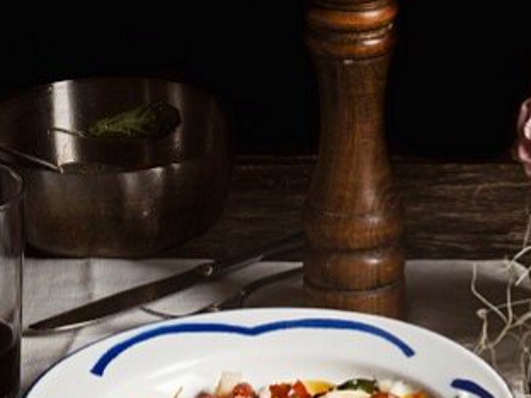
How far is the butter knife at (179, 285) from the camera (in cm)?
184.9
